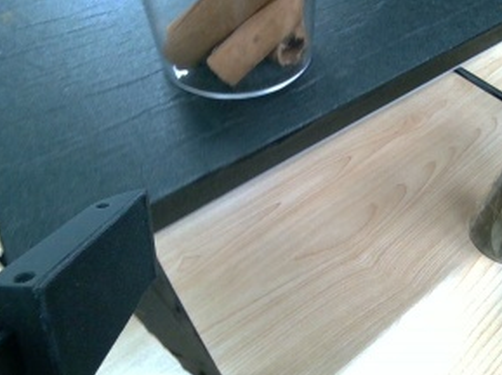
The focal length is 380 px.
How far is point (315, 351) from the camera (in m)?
0.301
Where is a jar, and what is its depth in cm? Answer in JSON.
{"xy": [230, 16], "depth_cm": 13.1}
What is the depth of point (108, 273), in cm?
7.2
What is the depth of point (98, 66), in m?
0.162
